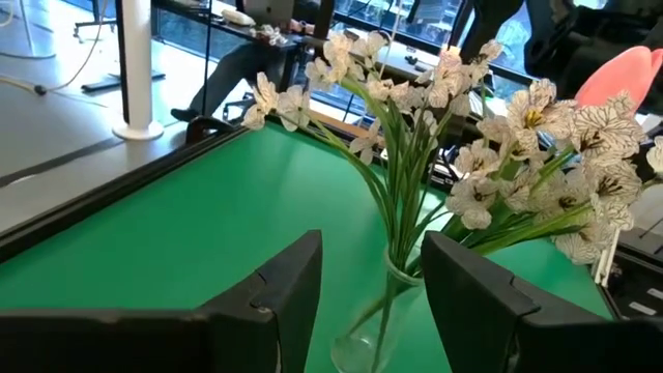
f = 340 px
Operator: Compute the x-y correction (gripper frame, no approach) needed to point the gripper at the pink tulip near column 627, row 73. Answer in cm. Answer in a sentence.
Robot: In the gripper frame, pointing the fingers straight at the pink tulip near column 627, row 73 calls for a shift of 16.4 centimetres to the right and 5.3 centimetres up.
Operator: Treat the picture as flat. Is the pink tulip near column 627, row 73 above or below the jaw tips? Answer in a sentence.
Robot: In the picture, the pink tulip near column 627, row 73 is above the jaw tips.
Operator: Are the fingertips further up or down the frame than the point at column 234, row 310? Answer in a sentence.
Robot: The fingertips are further up in the frame.
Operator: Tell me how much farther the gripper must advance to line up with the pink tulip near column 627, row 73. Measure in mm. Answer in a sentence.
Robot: Along the gripper's pointing direction, the pink tulip near column 627, row 73 lies ahead of the fingertips by 114 millimetres.
